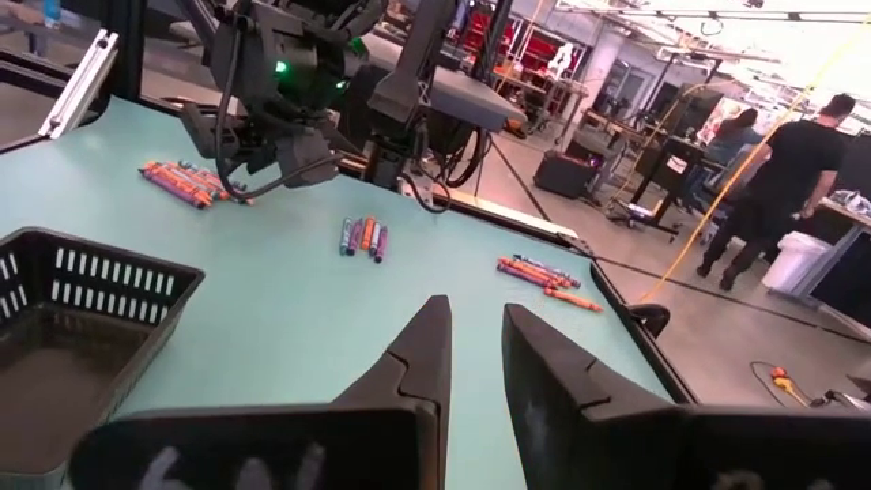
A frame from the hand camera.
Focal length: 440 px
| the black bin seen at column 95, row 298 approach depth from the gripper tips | 17.4 cm |
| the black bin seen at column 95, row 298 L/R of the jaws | left |
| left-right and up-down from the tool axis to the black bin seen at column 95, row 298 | left: 25.0 cm, then down: 8.3 cm |
